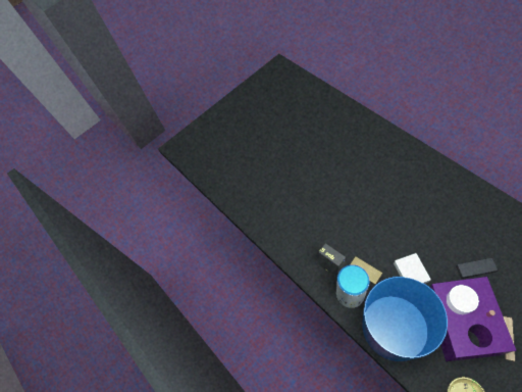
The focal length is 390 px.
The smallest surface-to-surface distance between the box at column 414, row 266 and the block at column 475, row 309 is 0.020 metres.
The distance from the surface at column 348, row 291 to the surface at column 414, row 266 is 0.210 metres.
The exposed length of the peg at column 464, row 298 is 0.026 metres.
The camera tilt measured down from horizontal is 60 deg.
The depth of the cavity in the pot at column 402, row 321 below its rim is 0.130 metres.
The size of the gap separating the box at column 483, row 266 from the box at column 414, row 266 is 0.073 metres.
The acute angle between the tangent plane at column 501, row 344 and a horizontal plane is 0 deg.
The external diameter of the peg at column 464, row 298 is 0.054 metres.
